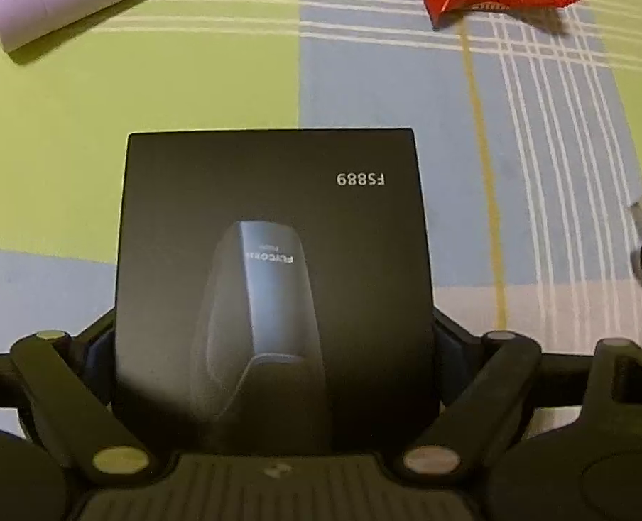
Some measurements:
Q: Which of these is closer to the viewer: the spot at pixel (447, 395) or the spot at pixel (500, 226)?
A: spot at pixel (447, 395)
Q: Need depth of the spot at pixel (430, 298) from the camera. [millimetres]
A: 127
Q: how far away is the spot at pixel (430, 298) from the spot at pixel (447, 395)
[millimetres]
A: 24
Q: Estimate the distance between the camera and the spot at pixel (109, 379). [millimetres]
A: 117
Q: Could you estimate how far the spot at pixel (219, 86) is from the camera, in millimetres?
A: 191
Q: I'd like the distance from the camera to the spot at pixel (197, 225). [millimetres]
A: 126
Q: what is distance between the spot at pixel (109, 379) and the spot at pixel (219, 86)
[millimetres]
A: 121
